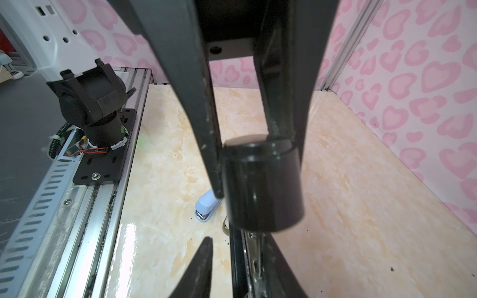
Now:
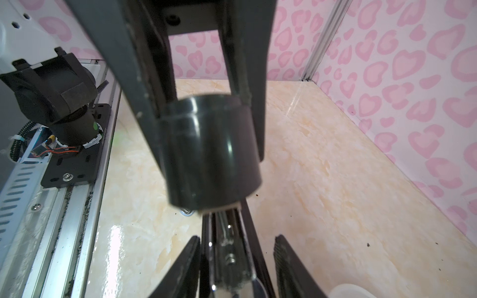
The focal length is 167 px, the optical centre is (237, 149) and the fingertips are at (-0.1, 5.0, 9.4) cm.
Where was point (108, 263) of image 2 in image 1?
[127, 262]
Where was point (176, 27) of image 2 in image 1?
[216, 55]
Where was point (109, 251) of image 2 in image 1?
[128, 250]
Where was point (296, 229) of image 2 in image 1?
[312, 245]
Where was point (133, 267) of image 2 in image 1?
[149, 268]
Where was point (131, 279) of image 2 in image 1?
[147, 280]
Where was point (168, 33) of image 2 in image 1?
[209, 59]
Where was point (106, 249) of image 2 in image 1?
[126, 248]
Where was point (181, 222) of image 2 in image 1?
[196, 227]
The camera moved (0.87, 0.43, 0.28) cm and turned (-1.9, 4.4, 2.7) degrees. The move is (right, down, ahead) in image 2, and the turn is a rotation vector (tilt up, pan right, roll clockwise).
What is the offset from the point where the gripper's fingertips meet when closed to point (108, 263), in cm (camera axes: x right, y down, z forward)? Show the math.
In image 1: (127, 262)
Lens distortion: small
Corrected for the turn = (127, 262) rotated by (1.9, -4.4, -2.7) degrees = (116, 265)
Disparity in x = 116 - 108 = 8 px, too small to triangulate
Depth by eye ≈ 22.8 cm
Right of the camera ≈ -17.6 cm
Down from the camera ≈ 14.7 cm
From the fingertips = (right, down, depth) - fingertips = (-17.6, 14.7, 22.8) - (-0.1, 5.0, 9.4) = (-17.5, 9.7, 13.4) cm
If I closed now, would that point be between the fingertips? no
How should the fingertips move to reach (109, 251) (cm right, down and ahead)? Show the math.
In image 1: (128, 250)
Lens distortion: small
Corrected for the turn = (128, 250) rotated by (1.9, -4.4, -2.7) degrees = (116, 253)
Disparity in x = 116 - 109 = 7 px, too small to triangulate
Depth by eye ≈ 23.6 cm
Right of the camera ≈ -18.1 cm
Down from the camera ≈ 13.6 cm
From the fingertips = (right, down, depth) - fingertips = (-18.1, 13.6, 23.6) - (-0.1, 5.0, 9.4) = (-18.0, 8.6, 14.2) cm
If I closed now, would that point be between the fingertips? no
